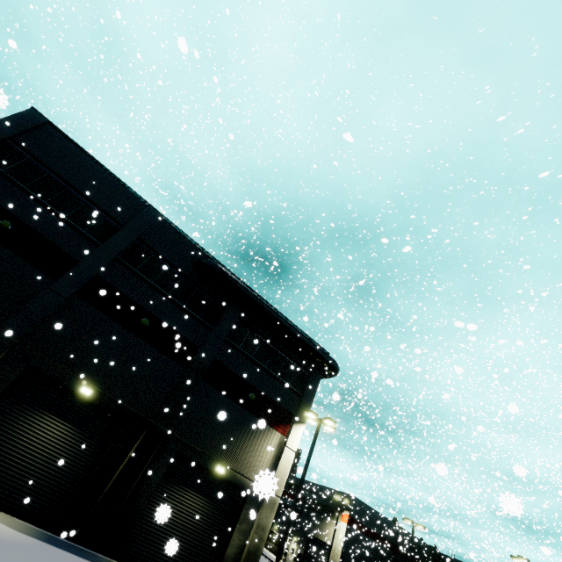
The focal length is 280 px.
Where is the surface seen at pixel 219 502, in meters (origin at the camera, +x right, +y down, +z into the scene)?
(-3.32, 12.05, 15.27)

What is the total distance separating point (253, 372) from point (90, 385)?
8.96 meters

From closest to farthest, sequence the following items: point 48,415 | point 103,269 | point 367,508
point 103,269
point 48,415
point 367,508

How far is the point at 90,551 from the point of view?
452 inches

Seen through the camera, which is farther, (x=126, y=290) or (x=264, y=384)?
(x=264, y=384)

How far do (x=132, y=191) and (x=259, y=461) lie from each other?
18467 millimetres

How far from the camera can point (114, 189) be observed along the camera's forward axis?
1744cm

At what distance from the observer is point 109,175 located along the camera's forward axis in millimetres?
17547

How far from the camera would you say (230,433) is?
16.5 m

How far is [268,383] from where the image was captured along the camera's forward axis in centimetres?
1892

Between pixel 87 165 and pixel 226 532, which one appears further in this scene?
pixel 87 165

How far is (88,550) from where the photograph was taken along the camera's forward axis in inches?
452

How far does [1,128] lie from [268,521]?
84.6ft

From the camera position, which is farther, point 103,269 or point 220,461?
point 220,461

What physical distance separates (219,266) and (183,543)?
14568 millimetres

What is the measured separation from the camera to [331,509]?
140ft

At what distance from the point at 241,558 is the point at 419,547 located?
4852cm

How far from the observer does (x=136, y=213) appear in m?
17.7

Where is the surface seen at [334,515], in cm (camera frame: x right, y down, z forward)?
(791, 3498, 4184)

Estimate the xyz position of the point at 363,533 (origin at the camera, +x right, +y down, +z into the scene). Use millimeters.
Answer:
(11979, 36443, 40562)

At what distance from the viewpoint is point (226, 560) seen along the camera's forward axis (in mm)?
14281

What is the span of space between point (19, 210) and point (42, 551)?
14616 mm

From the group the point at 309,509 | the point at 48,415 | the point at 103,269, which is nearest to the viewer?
the point at 103,269
